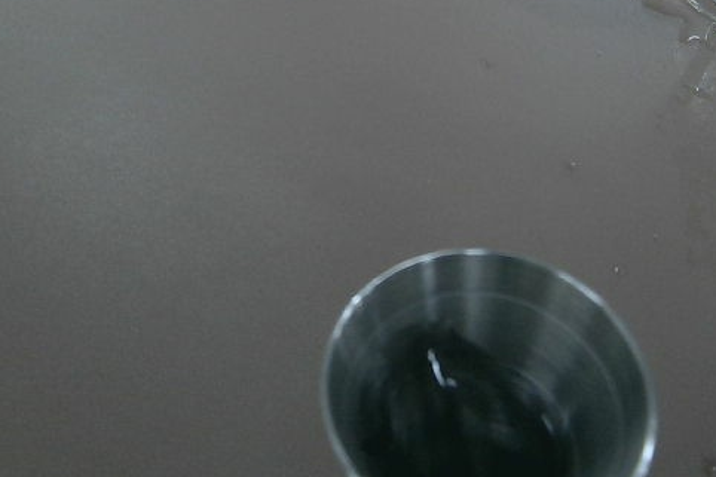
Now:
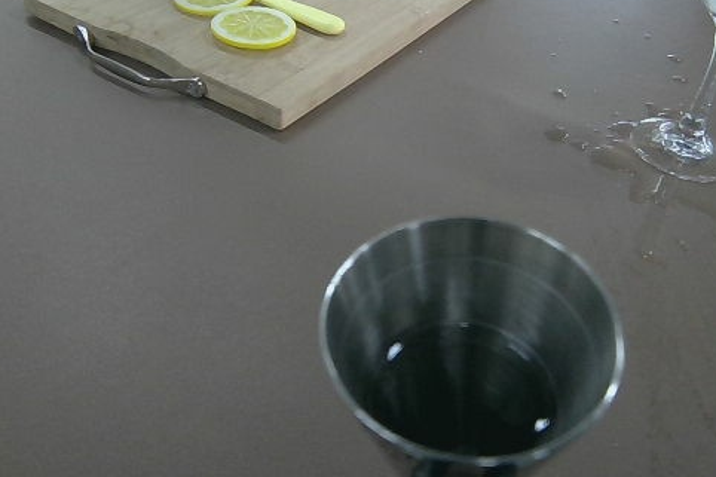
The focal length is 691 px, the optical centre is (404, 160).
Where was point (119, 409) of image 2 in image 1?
[183, 163]
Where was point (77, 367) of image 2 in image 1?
[142, 126]
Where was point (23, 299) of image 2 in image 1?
[86, 67]
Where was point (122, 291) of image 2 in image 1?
[182, 70]
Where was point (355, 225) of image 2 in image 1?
[407, 36]
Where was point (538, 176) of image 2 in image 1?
[589, 12]
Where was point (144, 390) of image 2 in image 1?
[207, 150]
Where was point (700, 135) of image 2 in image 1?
out of view
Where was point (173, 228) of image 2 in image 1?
[228, 22]
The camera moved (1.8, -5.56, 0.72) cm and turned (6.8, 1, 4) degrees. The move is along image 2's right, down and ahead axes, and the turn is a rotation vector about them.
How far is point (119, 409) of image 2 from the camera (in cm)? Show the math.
Match in image 1: (183, 163)
Lens distortion: small
Without the rotation = (183, 163) rotated by (-6.8, -1, -4) degrees = (171, 262)
Disparity in y = 262 - 409 = -147 px
Pixels from centre = 262 - 160 = 102 px
Depth = (focal length × move down - pixels from centre × move ahead) / disparity = (691 × (-5.56) - 102 × 0.72) / (-147) = (-3841.96 - 73.44) / (-147) = -3915.4 / (-147) = 26.6 cm
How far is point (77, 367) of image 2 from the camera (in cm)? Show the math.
Match in image 1: (142, 126)
Lens distortion: small
Without the rotation = (142, 126) rotated by (-6.8, -1, -4) degrees = (128, 227)
Disparity in y = 227 - 367 = -140 px
Pixels from centre = 227 - 160 = 67 px
Depth = (focal length × move down - pixels from centre × move ahead) / disparity = (691 × (-5.56) - 67 × 0.72) / (-140) = (-3841.96 - 48.24) / (-140) = -3890.2 / (-140) = 27.8 cm
